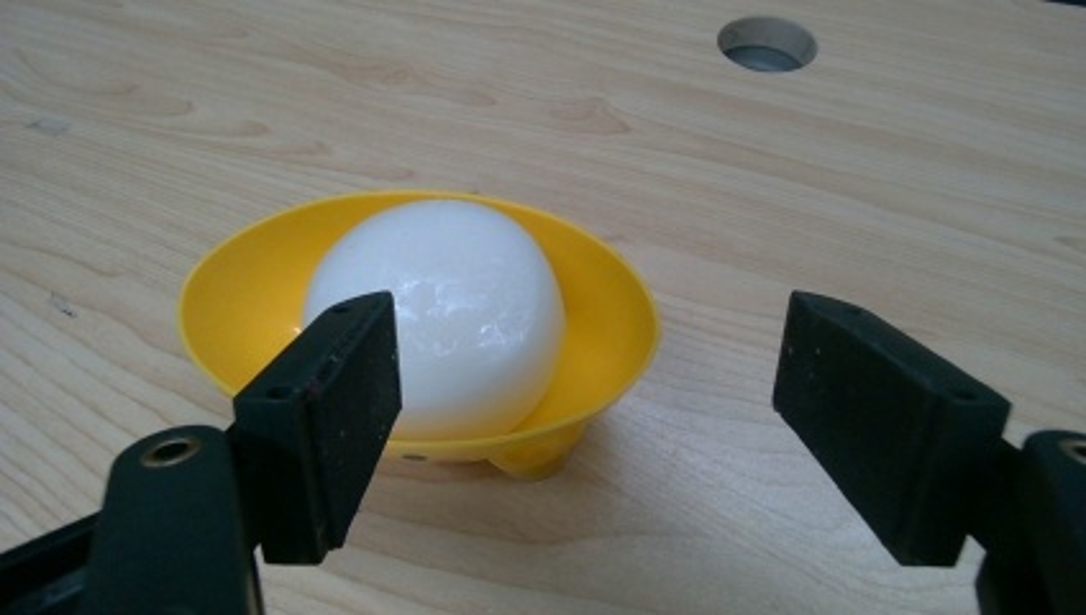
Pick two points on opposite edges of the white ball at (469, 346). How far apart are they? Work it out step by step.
Physical size ≈ 6.6 cm
Edges: (370, 218), (524, 417)
Apparent size = sqrt((524 - 370)^2 + (417 - 218)^2) = 252 px
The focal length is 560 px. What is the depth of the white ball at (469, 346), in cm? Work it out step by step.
Depth = focal length * physical size / apparent size = 560 * 6.6 / 252 = 14.7 cm
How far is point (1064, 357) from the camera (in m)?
0.19
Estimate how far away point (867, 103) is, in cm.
26.0
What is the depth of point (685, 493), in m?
0.17
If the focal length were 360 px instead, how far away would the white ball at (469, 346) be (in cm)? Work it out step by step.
Depth = focal length * physical size / apparent size = 360 * 6.6 / 252 = 9.4 cm
